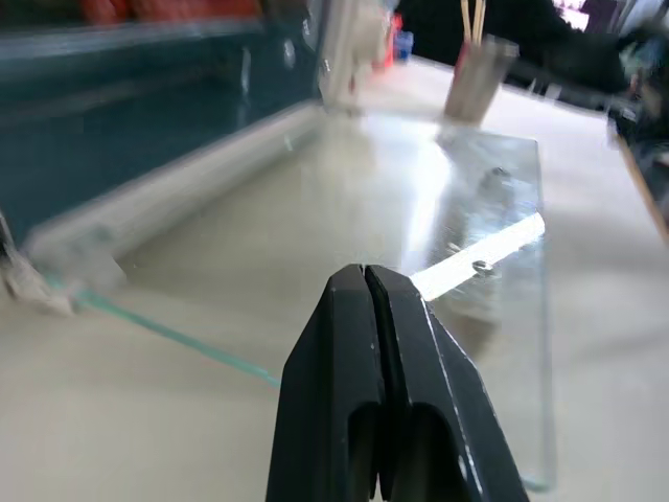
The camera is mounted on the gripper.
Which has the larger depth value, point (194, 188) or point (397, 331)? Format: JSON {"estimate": "point (194, 188)"}
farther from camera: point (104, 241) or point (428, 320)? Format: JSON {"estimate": "point (104, 241)"}
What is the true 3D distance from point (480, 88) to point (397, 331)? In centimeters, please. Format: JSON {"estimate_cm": 45.0}
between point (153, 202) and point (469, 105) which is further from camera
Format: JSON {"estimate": "point (469, 105)"}
